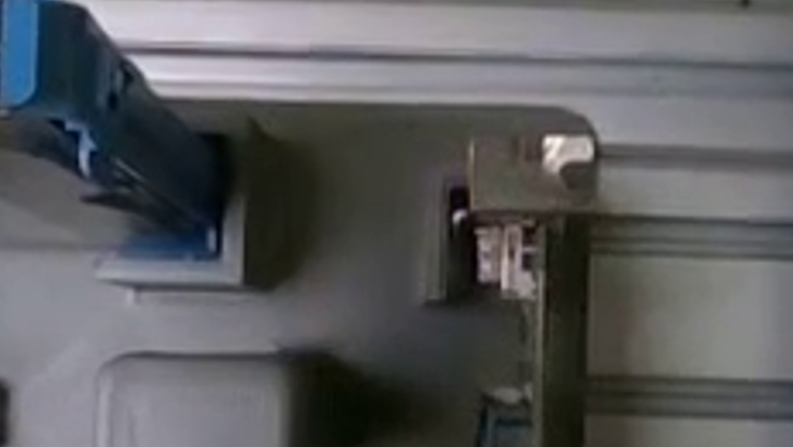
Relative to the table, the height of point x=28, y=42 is 0.17 meters.
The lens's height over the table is 0.34 meters.
